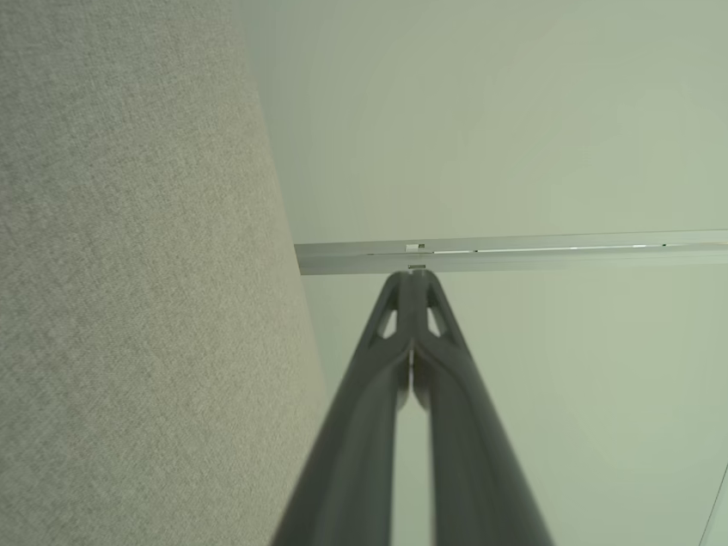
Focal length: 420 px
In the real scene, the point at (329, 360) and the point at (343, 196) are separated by 39.1 cm, point to point.
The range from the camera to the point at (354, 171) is 72.7 cm.
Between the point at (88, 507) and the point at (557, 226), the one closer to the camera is the point at (88, 507).
